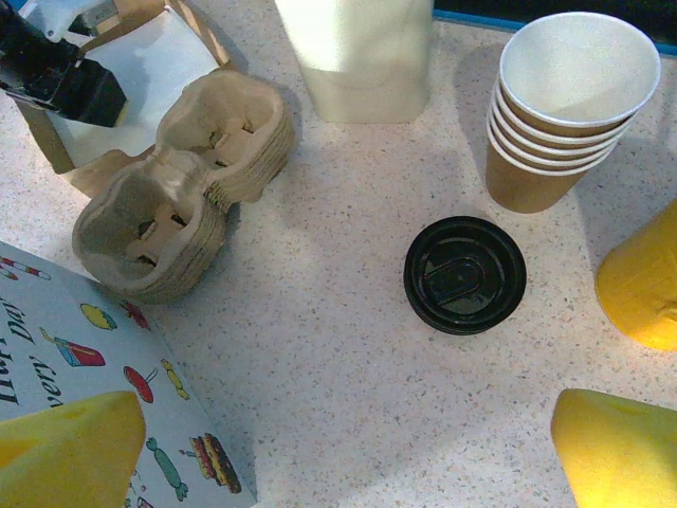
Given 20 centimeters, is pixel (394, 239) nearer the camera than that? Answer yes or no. No.
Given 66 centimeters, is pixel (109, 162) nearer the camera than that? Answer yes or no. Yes.
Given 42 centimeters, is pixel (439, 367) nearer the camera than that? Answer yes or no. Yes.
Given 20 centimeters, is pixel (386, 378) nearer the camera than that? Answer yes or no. No.
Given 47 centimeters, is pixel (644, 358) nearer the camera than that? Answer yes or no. Yes.
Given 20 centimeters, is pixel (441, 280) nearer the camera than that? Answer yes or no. No.
